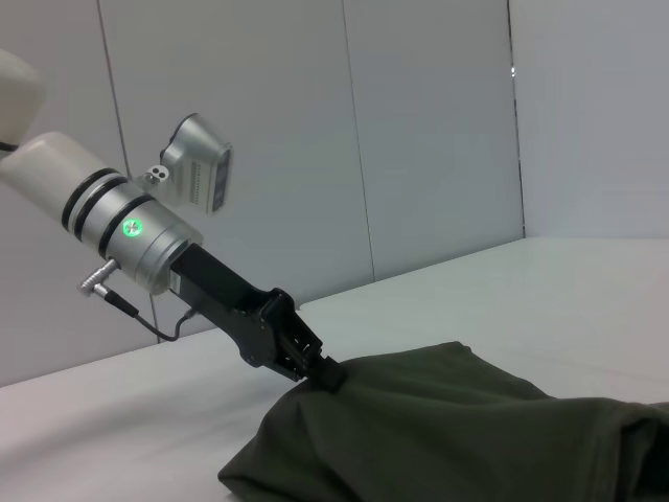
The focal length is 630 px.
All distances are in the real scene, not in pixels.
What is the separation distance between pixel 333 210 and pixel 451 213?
270 mm

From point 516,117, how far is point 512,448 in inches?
38.66

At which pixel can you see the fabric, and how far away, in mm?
(450, 428), 426 mm

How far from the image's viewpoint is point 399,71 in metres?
1.095

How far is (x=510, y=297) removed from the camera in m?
0.862

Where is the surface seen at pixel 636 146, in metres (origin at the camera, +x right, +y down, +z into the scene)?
(0.504, -0.181, 1.091)

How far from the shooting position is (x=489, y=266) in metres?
1.083

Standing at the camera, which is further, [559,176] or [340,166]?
[559,176]

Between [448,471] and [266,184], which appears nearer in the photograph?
[448,471]

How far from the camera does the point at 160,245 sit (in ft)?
1.590

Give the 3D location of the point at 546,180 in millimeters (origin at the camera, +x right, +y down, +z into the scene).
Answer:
(402, -142, 1245)

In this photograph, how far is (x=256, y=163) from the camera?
0.946 metres

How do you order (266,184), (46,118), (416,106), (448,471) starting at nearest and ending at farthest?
(448,471), (46,118), (266,184), (416,106)

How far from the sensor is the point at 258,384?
64.7 cm

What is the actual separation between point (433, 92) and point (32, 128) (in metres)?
0.669

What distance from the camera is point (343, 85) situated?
1.029 metres

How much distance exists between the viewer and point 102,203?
0.487 meters

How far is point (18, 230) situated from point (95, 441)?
13.05 inches
